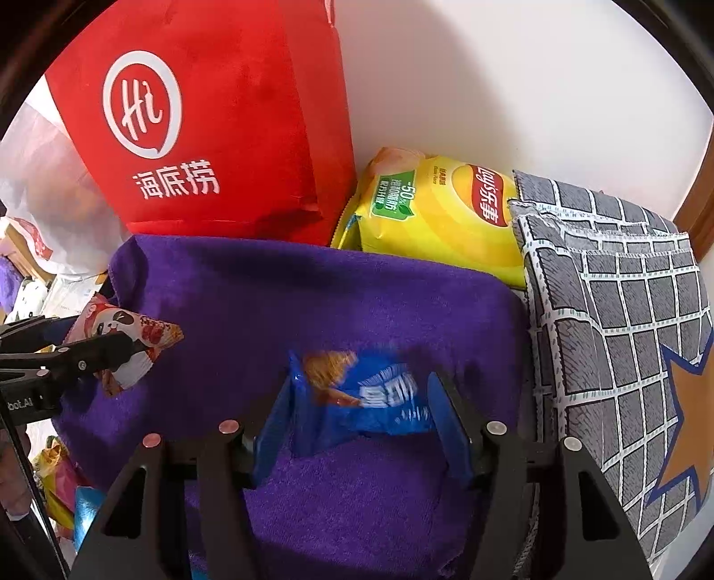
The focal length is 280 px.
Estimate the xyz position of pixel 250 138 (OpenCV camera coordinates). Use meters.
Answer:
(-0.058, -0.086, 0.116)

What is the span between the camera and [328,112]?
0.138 metres

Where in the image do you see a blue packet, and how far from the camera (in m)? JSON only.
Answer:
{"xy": [370, 396], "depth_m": 0.140}

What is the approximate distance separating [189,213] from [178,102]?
9.4 centimetres

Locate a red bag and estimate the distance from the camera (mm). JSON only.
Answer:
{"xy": [201, 125], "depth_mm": 108}

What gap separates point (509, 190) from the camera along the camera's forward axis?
0.185 m

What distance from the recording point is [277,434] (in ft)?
0.243

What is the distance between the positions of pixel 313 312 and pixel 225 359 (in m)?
0.070

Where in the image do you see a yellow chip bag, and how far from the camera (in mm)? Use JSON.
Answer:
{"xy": [437, 214], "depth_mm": 175}

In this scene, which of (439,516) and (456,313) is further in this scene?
(456,313)

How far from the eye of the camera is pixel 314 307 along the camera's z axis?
182mm

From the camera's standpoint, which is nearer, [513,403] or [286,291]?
[513,403]

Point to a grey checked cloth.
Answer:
(625, 312)

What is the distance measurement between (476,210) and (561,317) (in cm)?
10.1

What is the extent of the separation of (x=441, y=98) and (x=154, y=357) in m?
0.295

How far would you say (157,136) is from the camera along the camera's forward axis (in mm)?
112

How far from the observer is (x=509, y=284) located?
0.571 ft

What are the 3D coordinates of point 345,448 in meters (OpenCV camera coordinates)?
(-0.010, 0.080, 0.137)

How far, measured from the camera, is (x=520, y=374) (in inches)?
4.98

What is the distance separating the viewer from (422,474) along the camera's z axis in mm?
124

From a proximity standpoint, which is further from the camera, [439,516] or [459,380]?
[459,380]
